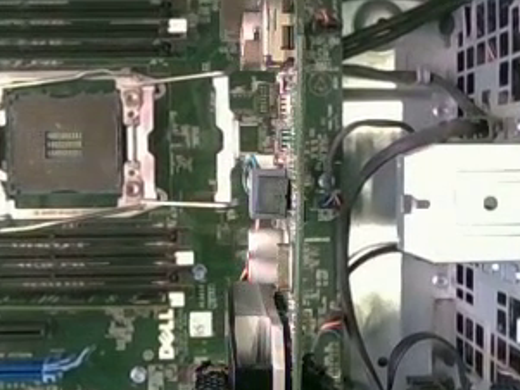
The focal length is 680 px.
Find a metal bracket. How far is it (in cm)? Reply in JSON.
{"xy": [482, 202], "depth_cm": 27.6}
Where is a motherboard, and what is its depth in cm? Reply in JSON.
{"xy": [21, 173], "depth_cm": 34.6}
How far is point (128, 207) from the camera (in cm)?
34.8
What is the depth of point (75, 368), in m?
0.352
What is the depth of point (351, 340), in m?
0.347
